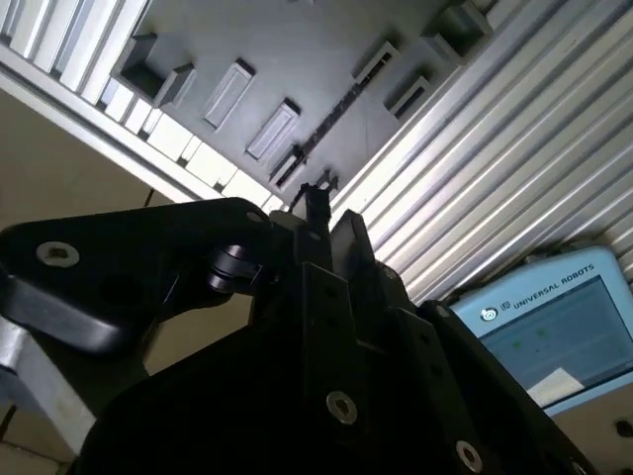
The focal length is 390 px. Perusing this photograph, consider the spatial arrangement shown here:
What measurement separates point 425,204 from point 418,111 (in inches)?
3.47

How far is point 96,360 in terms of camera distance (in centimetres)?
6.6

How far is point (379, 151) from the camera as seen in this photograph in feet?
1.136

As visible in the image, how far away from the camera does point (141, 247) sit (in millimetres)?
80

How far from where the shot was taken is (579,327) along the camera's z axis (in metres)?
0.403

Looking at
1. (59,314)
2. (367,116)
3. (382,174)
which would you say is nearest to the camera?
(59,314)

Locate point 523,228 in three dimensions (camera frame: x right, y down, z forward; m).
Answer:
(0.205, -0.008, 0.382)

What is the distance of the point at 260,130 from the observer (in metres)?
0.330

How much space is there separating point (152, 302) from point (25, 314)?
2.0 centimetres

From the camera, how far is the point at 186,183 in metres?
0.368

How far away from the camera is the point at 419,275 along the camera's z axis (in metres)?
0.413

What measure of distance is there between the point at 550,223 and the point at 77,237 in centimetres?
41.0

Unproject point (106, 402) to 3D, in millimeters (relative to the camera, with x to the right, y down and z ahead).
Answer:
(-33, 26, 61)

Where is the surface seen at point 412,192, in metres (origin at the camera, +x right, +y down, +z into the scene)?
(0.091, -0.041, 0.365)

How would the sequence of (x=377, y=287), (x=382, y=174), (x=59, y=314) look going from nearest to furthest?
(x=59, y=314) < (x=377, y=287) < (x=382, y=174)

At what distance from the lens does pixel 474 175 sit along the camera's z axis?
1.171 feet

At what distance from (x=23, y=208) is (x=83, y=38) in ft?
0.616

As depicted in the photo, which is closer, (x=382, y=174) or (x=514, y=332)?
(x=382, y=174)

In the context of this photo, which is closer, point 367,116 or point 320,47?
point 320,47

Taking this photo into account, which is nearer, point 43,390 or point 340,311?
point 43,390

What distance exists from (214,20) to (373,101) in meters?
0.137

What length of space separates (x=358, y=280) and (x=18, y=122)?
372 mm

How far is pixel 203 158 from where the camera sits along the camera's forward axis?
35.4 cm
